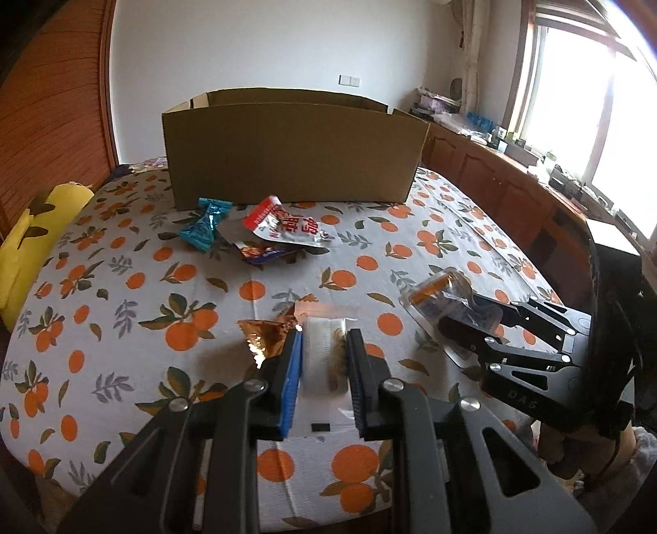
Prompt: Report the depth value at the point at column 489, row 292.
Response: 23 centimeters.

Prompt: Hey, which is nearer the camera, the point at column 522, row 195 or the point at column 391, row 230?
Response: The point at column 391, row 230, I think.

Prompt: how far is the point at column 522, row 195 from the point at column 391, row 230 in real life
Response: Approximately 126 centimeters.

Prompt: The point at column 489, row 292 to the point at column 435, row 268, how far?
Response: 7 centimeters or so.

